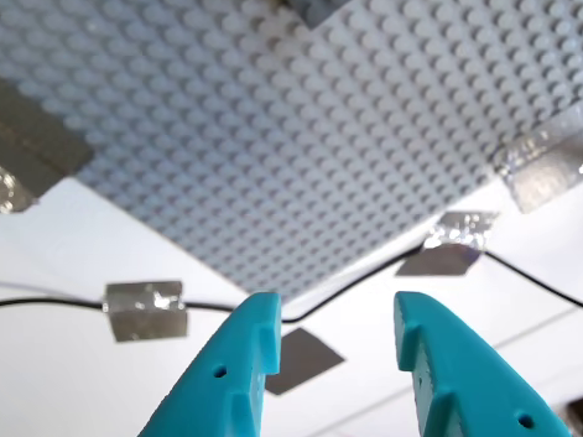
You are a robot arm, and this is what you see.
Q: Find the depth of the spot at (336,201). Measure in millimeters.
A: 195 millimeters
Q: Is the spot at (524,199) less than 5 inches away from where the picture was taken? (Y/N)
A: N
